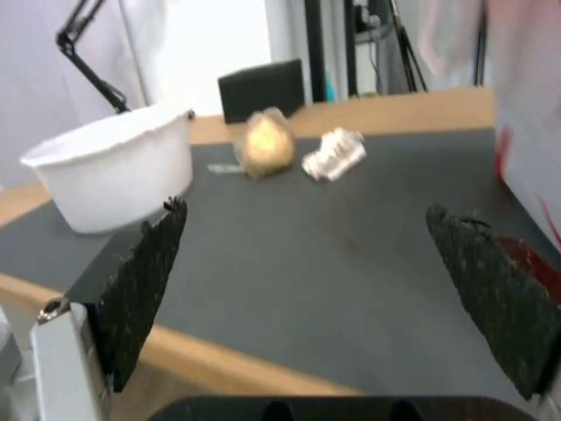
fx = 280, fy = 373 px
Question: is the surface at (518,210) further away than 7 in from cam
Return a boolean.
Answer: true

Question: Report the point-to-point distance between the surface at (518,210) and the surface at (531,100). A rough figure will do.
Answer: 5 in

Question: What is the Euclidean distance between the surface at (102,114) and the surface at (158,151)? A rough figure will do.
Answer: 38 in

Question: I'm trying to figure out if the surface at (158,151) or the surface at (102,114) is closer to the camera. Which?
Answer: the surface at (158,151)

Question: What's the distance to the surface at (482,135) from the camera position? A rough figure will do.
Answer: 16 in

Question: How far back from the lens is the surface at (453,380)? A rough figure will do.
Answer: 6 in

